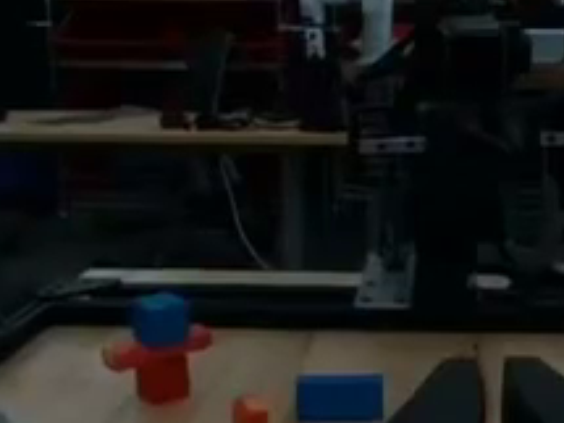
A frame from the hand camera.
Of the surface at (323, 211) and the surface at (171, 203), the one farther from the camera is the surface at (171, 203).
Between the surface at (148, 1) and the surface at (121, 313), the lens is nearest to the surface at (121, 313).
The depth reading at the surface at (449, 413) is 0.084 m.
